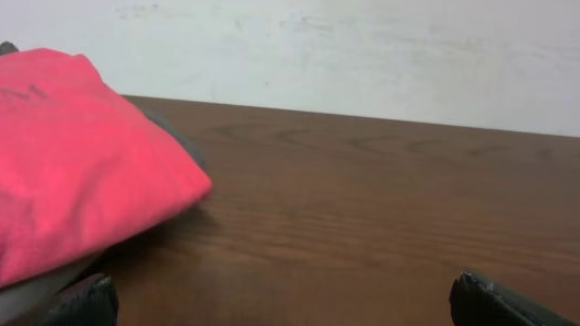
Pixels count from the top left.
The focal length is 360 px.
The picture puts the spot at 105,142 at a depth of 231 mm.
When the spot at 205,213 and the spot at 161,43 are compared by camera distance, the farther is the spot at 161,43.
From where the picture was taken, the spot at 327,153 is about 505 mm away.
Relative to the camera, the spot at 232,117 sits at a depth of 567 mm.
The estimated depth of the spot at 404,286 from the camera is 317 mm.
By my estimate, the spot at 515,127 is 675 mm from the camera.
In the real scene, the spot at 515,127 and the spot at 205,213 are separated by 615 mm, point to point.
